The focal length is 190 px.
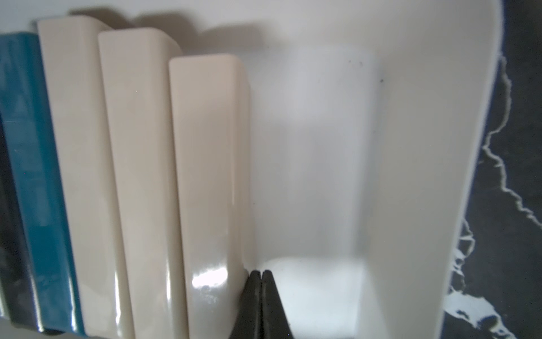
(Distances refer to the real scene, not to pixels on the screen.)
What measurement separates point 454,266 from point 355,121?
0.085 m

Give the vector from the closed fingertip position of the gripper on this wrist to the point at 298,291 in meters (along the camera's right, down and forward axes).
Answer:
(0.019, 0.014, 0.013)

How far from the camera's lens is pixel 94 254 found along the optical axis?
0.082 meters

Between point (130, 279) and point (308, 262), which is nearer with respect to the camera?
point (130, 279)

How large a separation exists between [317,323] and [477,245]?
8.9 cm

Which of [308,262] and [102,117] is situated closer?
[102,117]

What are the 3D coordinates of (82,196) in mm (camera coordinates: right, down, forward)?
(-75, 10, 79)

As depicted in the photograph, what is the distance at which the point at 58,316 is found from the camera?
93mm

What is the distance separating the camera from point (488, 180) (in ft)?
0.289

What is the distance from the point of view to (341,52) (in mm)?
88

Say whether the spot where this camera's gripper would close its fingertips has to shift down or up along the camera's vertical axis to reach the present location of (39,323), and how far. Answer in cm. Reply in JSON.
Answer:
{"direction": "down", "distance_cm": 2.1}

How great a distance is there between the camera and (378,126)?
0.090 m

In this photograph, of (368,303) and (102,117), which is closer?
(102,117)

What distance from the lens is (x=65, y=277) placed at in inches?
3.48

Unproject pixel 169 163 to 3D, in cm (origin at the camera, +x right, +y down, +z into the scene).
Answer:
(-3.6, -0.3, 7.3)

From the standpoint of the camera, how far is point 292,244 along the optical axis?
0.105m

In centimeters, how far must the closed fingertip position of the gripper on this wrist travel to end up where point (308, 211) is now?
3.9

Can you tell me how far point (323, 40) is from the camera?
0.087 metres

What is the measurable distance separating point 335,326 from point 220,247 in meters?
0.088

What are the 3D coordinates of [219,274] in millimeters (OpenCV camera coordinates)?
(-17, 37, 73)

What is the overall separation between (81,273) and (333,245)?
4.74 inches

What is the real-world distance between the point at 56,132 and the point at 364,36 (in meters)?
0.134

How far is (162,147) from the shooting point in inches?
2.82

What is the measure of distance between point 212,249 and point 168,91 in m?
0.058

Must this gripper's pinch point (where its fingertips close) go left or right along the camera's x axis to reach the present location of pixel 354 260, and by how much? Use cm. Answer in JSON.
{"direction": "right", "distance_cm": 4.8}
